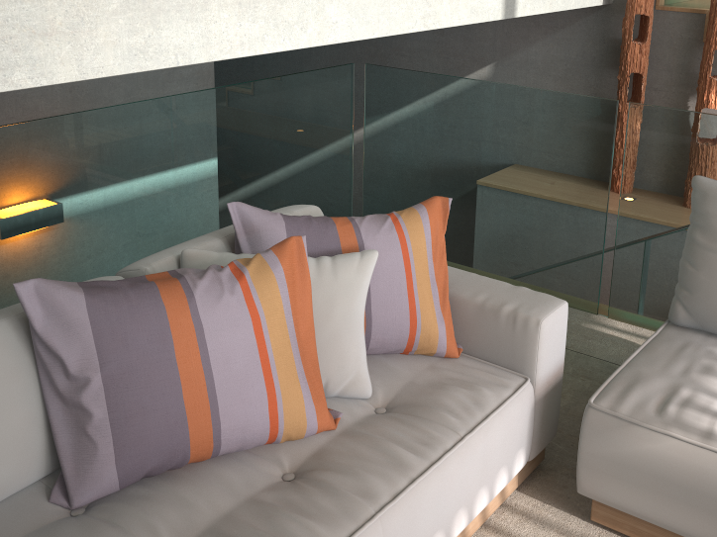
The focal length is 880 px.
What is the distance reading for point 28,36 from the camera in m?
2.35

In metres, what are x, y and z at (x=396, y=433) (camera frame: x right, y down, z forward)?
(0.10, 0.42, 2.30)

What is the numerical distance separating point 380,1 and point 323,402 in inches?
74.5

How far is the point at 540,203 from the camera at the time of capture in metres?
3.92

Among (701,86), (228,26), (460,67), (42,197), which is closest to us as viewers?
(228,26)

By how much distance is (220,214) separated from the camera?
3.83 metres

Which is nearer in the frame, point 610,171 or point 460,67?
point 610,171

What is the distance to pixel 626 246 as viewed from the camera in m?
3.72

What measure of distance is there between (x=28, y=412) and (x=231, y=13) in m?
1.45

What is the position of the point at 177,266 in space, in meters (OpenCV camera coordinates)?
(-0.49, -0.01, 2.44)

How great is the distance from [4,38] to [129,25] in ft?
1.30

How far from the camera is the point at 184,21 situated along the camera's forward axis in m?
2.75

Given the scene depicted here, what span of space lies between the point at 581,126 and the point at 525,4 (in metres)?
1.15

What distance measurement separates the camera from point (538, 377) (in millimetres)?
2613

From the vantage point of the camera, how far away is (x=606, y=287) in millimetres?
5491

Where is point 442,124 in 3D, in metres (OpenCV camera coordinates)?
(0.40, -0.69, 4.12)

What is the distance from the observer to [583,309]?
3945mm

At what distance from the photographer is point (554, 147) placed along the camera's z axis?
379cm

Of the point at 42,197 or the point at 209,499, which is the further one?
the point at 42,197

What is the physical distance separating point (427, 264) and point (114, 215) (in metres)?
1.37

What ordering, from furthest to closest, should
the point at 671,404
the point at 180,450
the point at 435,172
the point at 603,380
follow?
the point at 435,172 → the point at 603,380 → the point at 671,404 → the point at 180,450

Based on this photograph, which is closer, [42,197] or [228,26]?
[228,26]

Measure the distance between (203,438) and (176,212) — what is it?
1.68 meters
